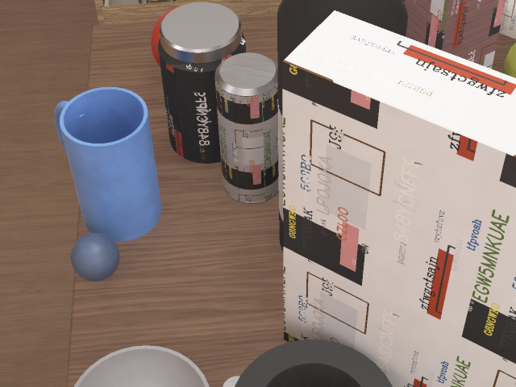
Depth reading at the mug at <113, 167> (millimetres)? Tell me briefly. Looks like 734 mm.
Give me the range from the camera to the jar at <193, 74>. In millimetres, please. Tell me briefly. I'd say 777 mm.
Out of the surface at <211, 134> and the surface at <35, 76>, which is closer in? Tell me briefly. That would be the surface at <211, 134>.
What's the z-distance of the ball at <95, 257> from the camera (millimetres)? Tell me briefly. About 744 mm.
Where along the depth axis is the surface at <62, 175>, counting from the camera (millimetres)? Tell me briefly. Around 1899 mm.
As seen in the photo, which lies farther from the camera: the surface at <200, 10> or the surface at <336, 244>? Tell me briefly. The surface at <200, 10> is farther.
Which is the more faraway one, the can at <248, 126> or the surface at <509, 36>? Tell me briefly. The more distant is the surface at <509, 36>.
